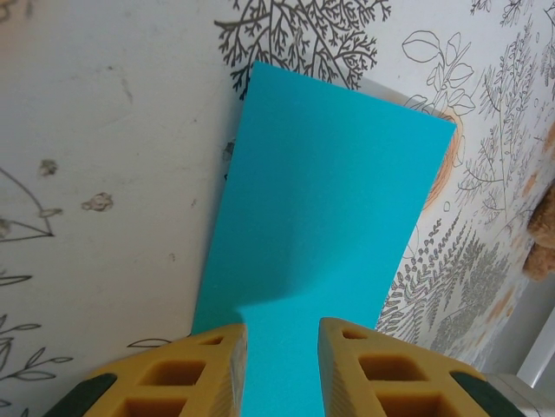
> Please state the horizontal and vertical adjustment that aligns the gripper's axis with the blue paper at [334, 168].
Move 1.3 cm to the right and 4.4 cm up.
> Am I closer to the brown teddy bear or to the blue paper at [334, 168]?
Pretty sure it's the blue paper.
